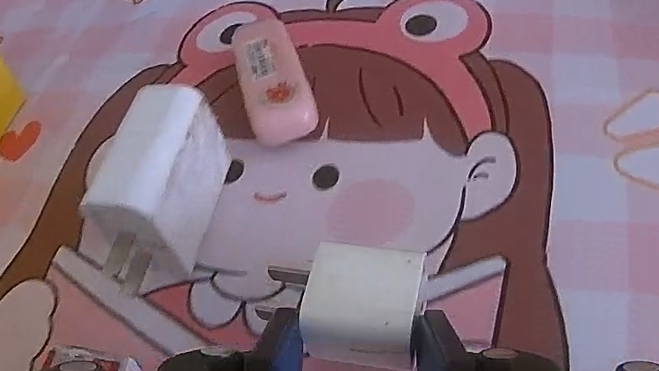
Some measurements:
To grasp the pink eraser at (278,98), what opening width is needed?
About 2.4cm
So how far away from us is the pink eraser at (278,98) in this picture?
About 23.1cm
